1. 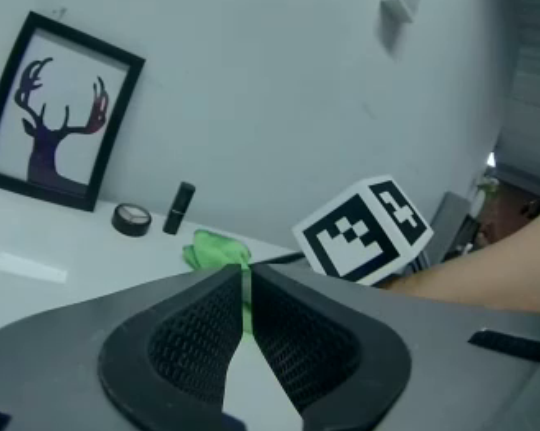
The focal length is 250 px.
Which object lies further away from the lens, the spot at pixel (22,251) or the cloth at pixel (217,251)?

The cloth at pixel (217,251).

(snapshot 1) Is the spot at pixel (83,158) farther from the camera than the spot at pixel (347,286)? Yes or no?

Yes.

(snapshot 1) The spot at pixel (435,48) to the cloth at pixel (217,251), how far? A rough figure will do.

82 centimeters.

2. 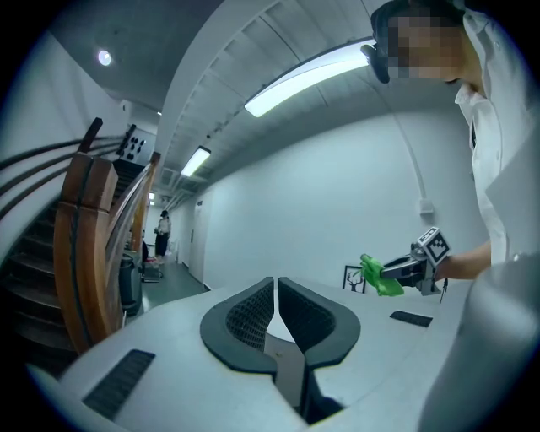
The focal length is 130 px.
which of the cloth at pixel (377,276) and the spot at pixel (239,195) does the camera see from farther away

The spot at pixel (239,195).

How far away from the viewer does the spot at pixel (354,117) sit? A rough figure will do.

88 centimeters.

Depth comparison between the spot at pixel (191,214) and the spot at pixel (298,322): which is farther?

The spot at pixel (191,214).

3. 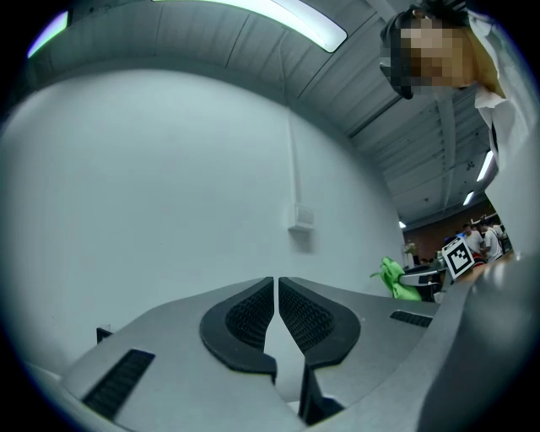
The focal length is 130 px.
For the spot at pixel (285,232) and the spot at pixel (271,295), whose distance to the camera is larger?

The spot at pixel (285,232).

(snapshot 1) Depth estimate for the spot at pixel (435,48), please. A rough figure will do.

57 centimeters.

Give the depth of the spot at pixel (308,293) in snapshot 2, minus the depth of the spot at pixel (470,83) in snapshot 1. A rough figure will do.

-76 centimeters.

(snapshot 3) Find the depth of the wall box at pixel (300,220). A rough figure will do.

39 centimeters.

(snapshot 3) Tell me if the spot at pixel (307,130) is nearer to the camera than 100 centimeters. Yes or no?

Yes.

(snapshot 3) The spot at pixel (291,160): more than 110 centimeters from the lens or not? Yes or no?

No.

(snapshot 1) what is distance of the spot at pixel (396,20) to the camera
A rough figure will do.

43 centimeters.

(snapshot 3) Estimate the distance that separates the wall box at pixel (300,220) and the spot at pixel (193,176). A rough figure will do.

34 centimeters.

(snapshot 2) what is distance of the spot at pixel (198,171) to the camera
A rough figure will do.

267 centimeters.

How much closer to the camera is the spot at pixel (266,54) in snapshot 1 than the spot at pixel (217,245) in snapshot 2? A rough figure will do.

163 centimeters.

